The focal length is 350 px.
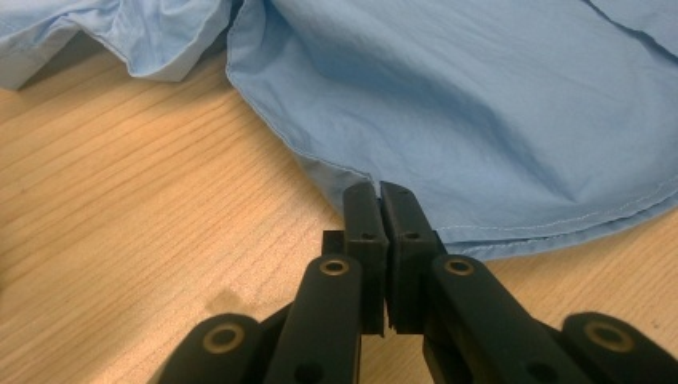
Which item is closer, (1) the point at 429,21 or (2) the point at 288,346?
(2) the point at 288,346

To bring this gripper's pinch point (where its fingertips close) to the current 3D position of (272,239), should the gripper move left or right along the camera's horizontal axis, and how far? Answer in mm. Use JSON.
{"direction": "left", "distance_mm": 34}

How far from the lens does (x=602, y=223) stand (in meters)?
0.118

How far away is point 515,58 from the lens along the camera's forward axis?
155 millimetres

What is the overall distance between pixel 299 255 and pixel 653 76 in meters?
0.184

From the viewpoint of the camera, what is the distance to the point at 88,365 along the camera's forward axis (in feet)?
0.354

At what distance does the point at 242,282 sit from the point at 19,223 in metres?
0.084

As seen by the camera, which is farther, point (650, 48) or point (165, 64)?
point (650, 48)

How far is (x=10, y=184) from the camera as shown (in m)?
0.129

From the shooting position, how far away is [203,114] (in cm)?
14.4

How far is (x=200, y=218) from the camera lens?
127 millimetres

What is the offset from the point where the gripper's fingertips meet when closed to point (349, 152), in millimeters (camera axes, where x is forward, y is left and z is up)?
(10, 6, 21)

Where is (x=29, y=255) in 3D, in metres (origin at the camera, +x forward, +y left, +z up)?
(0.119, 0.108, -0.022)

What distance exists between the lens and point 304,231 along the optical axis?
0.419ft

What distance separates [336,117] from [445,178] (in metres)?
0.046

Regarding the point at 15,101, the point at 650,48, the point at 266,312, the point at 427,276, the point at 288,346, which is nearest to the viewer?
the point at 288,346

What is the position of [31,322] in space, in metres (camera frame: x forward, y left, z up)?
(0.112, 0.100, -0.042)

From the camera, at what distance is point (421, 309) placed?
7.7 cm

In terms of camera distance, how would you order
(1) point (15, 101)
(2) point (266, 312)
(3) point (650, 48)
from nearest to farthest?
1. (2) point (266, 312)
2. (1) point (15, 101)
3. (3) point (650, 48)

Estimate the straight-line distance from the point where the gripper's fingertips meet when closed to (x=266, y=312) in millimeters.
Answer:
48

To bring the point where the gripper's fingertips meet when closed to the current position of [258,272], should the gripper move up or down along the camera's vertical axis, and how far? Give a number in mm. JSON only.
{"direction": "down", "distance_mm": 21}

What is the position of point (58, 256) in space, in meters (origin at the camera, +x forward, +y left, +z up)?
(0.120, 0.098, -0.022)

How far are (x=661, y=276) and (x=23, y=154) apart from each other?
246 millimetres

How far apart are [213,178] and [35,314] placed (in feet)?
0.233

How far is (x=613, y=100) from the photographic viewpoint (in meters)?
0.152

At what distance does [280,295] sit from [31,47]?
129mm
